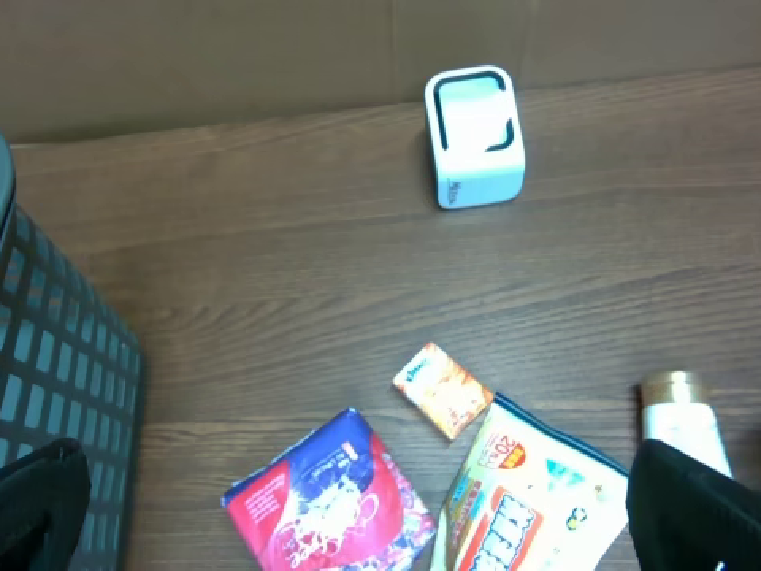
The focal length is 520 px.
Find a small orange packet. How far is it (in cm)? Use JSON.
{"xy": [433, 381], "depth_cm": 46.1}
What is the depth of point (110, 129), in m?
0.679
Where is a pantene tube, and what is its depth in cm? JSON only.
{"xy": [680, 421], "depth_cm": 41.2}
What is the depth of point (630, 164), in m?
0.561
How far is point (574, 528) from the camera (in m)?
0.389
